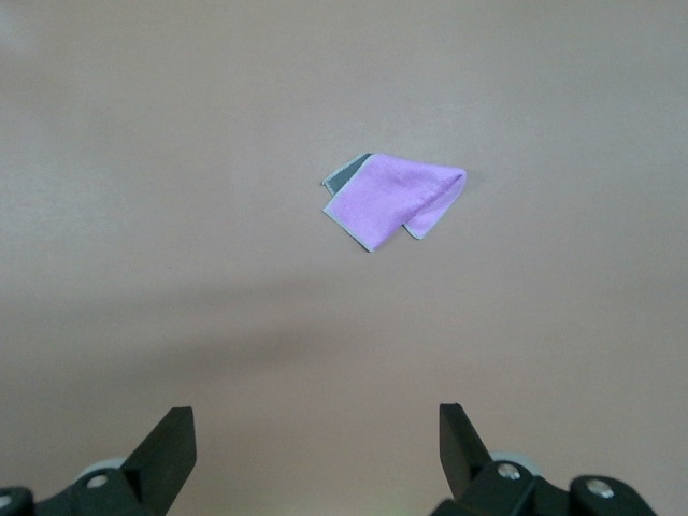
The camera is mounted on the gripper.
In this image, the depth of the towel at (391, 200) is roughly 630mm.
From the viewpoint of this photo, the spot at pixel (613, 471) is 693mm away.
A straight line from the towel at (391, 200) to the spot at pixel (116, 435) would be 569mm long.
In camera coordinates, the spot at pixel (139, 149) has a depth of 610mm.
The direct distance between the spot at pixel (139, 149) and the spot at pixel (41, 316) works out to 296mm.
